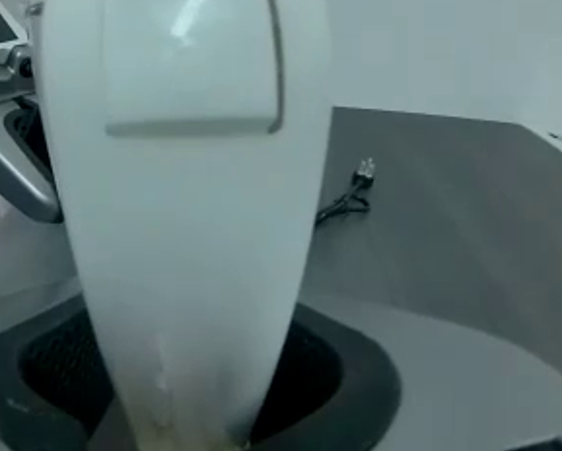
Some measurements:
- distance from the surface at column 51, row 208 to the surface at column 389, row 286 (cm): 32.5
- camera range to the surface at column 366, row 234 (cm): 39.8
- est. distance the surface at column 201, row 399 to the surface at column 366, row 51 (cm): 82.3
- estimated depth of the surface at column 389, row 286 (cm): 33.6
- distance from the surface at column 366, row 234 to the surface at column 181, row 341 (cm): 35.3
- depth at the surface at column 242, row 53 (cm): 4.2
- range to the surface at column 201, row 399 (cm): 8.7
